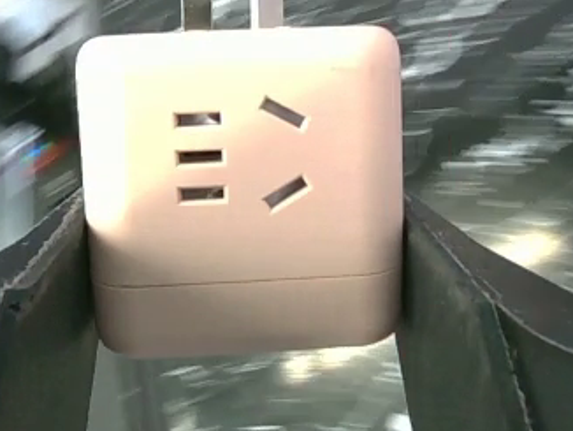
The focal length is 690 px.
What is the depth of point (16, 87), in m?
0.66
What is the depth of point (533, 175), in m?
0.43
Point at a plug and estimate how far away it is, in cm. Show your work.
Location: (241, 150)
Opposite edges: (81, 146), (399, 135)
Size in the image = √((399 - 81)² + (146 - 135)²) = 318 px
True size ≈ 5.4 cm
Depth = focal length × true size / size in the image = 690 × 5.4 / 318 = 11.7 cm
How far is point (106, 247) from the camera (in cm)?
11.7
